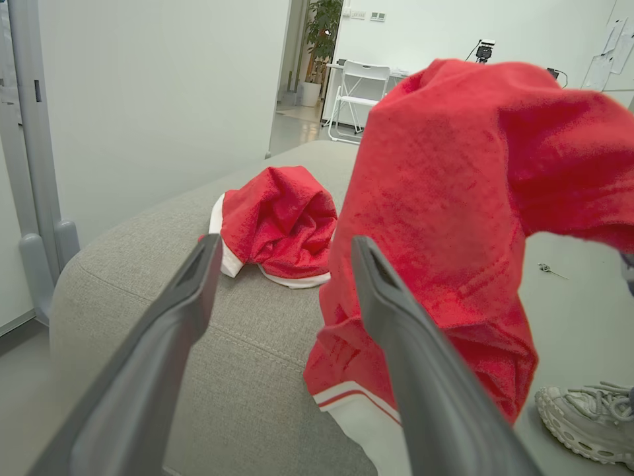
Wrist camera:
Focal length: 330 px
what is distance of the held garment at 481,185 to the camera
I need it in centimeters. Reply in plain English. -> The camera sees the held garment at 481,185 at a depth of 14.8 cm.
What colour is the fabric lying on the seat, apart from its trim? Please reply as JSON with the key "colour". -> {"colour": "red"}
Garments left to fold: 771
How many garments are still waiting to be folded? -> 771 garments
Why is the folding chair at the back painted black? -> It isn't black; that chair is white.
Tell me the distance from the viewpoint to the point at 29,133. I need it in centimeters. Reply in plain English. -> The scene depth at the point at 29,133 is 47.4 cm.
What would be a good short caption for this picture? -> Gripper near clothing on a padded seat
